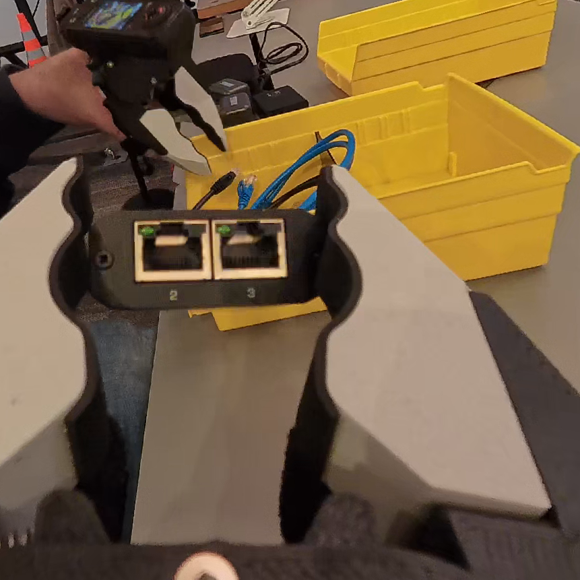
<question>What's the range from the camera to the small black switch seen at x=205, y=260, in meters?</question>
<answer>Estimated at 0.114 m.</answer>
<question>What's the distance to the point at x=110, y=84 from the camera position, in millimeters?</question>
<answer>412 mm from the camera.</answer>
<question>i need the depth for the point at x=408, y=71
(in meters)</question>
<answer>0.772 m.</answer>
